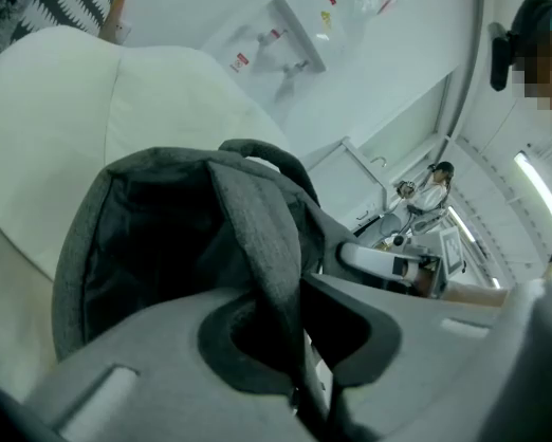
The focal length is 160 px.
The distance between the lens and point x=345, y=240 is 0.177 m.
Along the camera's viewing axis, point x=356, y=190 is 1.012 m out.
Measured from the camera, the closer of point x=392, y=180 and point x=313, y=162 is point x=313, y=162.
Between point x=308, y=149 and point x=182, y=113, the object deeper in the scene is point x=308, y=149.
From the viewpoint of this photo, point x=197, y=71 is 0.185 m away.
